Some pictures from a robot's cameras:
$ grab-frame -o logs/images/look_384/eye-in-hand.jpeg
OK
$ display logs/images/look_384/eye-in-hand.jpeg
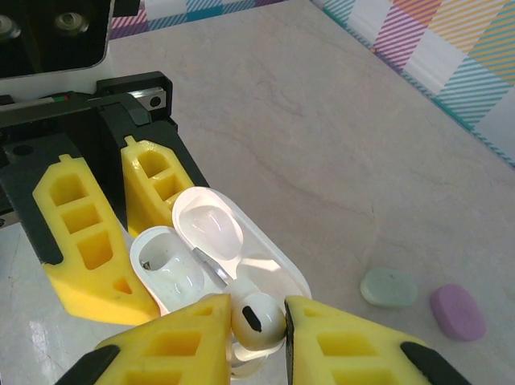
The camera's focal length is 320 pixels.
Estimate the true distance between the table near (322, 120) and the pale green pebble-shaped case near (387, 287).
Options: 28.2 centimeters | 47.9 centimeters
28.2 centimeters
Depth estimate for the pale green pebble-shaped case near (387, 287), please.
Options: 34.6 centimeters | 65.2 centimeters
34.6 centimeters
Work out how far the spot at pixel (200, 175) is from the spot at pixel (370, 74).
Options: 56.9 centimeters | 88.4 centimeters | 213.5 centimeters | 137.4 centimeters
56.9 centimeters
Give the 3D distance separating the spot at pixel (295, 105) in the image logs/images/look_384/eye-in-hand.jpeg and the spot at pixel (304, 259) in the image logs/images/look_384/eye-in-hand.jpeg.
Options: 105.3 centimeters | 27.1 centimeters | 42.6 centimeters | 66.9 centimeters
27.1 centimeters
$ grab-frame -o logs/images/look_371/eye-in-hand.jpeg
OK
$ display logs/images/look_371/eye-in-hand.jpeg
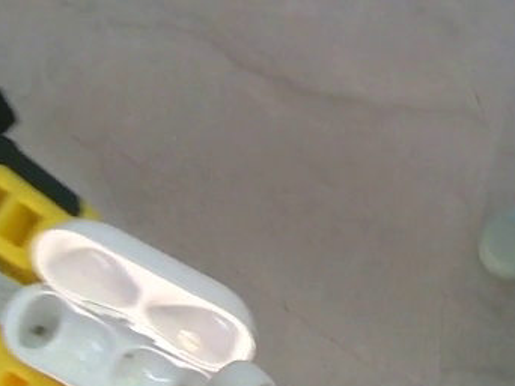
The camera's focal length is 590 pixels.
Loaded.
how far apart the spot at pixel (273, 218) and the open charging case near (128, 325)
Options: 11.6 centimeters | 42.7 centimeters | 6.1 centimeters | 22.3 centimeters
22.3 centimeters
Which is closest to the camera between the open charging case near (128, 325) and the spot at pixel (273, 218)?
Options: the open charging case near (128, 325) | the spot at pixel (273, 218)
the open charging case near (128, 325)
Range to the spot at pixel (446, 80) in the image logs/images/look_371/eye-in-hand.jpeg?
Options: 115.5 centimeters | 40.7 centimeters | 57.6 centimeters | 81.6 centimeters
40.7 centimeters
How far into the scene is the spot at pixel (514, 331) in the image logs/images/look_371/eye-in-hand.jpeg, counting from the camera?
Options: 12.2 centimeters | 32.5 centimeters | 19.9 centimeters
32.5 centimeters
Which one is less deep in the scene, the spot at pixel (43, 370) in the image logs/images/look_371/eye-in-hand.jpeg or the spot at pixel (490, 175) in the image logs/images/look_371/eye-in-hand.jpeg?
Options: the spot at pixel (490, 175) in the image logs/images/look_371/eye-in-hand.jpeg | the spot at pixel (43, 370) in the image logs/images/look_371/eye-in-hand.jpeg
the spot at pixel (43, 370) in the image logs/images/look_371/eye-in-hand.jpeg
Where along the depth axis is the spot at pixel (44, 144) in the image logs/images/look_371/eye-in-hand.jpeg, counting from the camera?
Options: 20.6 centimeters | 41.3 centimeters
41.3 centimeters
